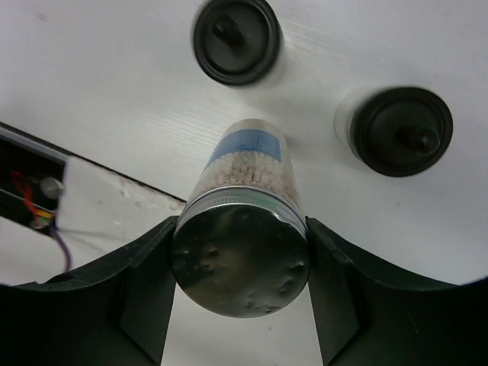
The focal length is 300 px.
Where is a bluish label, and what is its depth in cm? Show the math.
Pixel: (245, 140)
Edges: (215, 148), (279, 144)
Size in pixels = sqrt((279 - 215)^2 + (148 - 144)^2) = 64 px
Actual size ≈ 4.1 cm
Depth = focal length * actual size / size in pixels = 300 * 4.1 / 64 = 19.2 cm
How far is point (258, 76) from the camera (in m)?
0.21
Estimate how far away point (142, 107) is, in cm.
33.6
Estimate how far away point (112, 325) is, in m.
0.07
